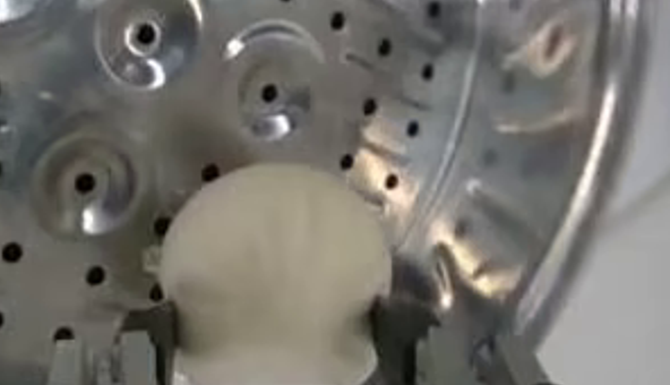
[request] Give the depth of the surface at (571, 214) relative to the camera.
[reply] Maybe 279 millimeters.
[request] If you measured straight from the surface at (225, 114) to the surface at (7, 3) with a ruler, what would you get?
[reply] About 82 millimeters, straight-line.
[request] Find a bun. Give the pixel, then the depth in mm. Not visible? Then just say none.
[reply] (272, 268), 234 millimeters
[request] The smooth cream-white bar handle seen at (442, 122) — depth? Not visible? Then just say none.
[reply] none
